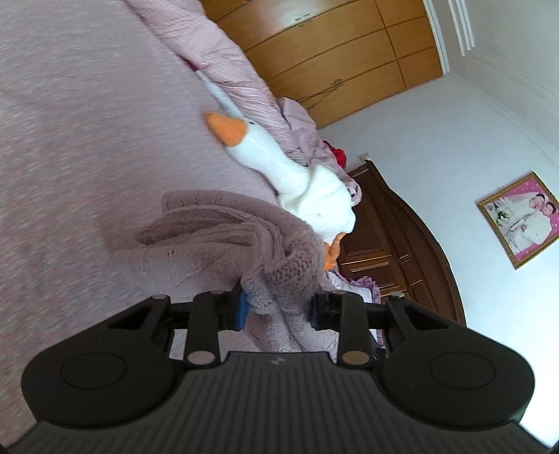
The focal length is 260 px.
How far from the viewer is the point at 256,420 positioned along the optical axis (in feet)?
0.135

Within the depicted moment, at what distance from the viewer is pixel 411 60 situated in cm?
232.8

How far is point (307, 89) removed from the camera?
8.507 ft

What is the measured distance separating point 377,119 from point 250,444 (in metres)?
2.987

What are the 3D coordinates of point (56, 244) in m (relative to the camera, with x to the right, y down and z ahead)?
(-0.214, 0.023, 0.184)

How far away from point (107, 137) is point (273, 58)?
250.5 cm

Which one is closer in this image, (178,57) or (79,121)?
(79,121)

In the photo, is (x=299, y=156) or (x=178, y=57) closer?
(x=178, y=57)

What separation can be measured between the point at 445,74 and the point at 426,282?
2.712 m

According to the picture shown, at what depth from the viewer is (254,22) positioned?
1.989 meters

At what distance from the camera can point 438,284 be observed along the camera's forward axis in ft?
4.343

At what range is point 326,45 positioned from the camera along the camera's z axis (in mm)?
2221

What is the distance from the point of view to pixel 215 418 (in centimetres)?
4.1

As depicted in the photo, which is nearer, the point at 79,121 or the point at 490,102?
the point at 79,121

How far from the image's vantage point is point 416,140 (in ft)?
6.944

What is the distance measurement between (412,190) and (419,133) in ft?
2.353

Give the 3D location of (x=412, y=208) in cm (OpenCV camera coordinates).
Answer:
(99.6, -9.2, 178.3)
